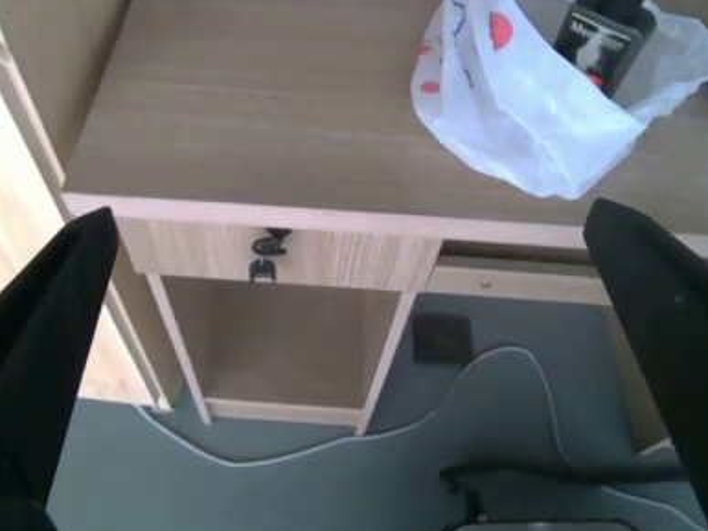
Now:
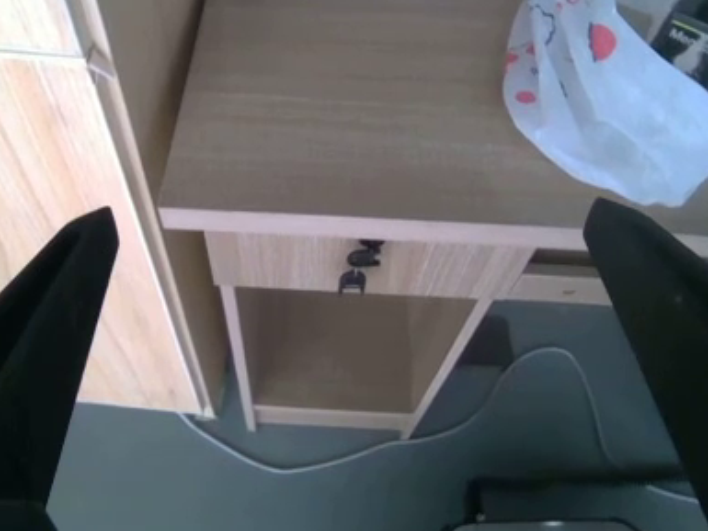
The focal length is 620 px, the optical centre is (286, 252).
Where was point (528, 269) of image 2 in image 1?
[439, 261]
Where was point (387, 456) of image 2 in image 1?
[344, 452]
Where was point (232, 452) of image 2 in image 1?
[189, 446]
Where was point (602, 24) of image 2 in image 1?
[500, 13]
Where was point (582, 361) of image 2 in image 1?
[542, 360]
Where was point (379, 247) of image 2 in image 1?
[285, 235]
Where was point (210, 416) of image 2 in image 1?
[166, 408]
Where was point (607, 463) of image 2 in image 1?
[561, 462]
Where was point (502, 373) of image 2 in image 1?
[462, 371]
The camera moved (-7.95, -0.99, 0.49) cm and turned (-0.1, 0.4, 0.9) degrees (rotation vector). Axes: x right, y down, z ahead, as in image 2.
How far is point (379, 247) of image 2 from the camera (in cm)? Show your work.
Same point in image 1: (285, 235)
Lens distortion: small
Without the rotation = (285, 235) rotated by (0.1, -0.4, -0.9) degrees = (280, 234)
Shift in x = 280 - 379 = -99 px
Pixels from centre = 280 - 286 = -6 px
Depth = (focal length * move right - pixels from centre * move ahead) / shift = (620 * (-7.95) - (-6) * 0.49) / (-99) = (-4929 - (-2.94)) / (-99) = -4926.06 / (-99) = 49.8 cm
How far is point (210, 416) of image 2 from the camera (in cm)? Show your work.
Same point in image 1: (166, 408)
Lens distortion: small
Without the rotation = (166, 408) rotated by (0.1, -0.4, -0.9) degrees = (164, 409)
Shift in x = 164 - 210 = -46 px
Pixels from centre = 164 - 286 = -122 px
Depth = (focal length * move right - pixels from centre * move ahead) / shift = (620 * (-7.95) - (-122) * 0.49) / (-46) = (-4929 - (-59.78)) / (-46) = -4869.22 / (-46) = 105.9 cm
